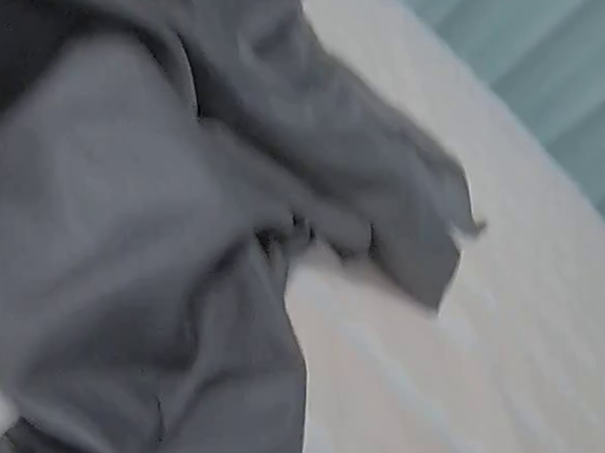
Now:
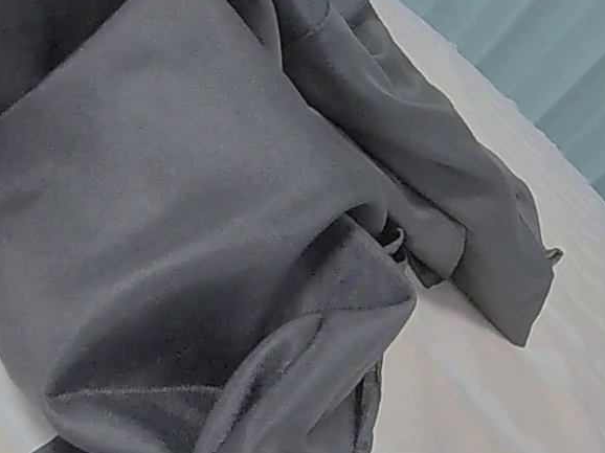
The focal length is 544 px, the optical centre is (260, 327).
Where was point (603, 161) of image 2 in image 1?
[567, 114]
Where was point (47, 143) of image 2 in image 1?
[2, 186]
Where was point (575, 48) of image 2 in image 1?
[533, 8]
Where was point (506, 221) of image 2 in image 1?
[410, 213]
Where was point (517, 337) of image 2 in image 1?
[429, 305]
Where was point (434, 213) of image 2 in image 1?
[343, 209]
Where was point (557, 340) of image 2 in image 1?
[471, 307]
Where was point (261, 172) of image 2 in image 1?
[168, 209]
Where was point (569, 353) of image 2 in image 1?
[483, 318]
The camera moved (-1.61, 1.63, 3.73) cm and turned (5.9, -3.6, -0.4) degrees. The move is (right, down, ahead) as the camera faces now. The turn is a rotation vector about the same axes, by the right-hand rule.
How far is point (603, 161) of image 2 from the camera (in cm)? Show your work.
Same point in image 1: (567, 114)
Lens distortion: too large to triangulate
Depth ≈ 111.9 cm
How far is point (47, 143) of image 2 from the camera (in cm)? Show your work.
Same point in image 1: (2, 186)
Lens distortion: too large to triangulate
Depth ≈ 11.7 cm
